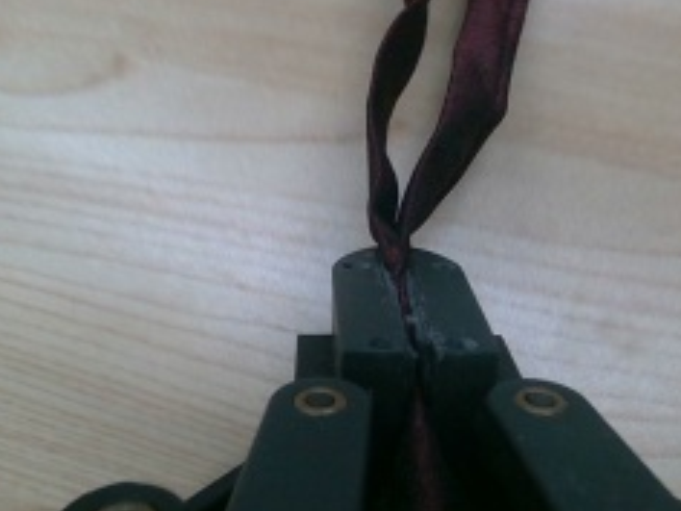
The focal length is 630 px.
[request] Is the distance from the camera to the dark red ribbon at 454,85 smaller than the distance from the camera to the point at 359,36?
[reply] yes
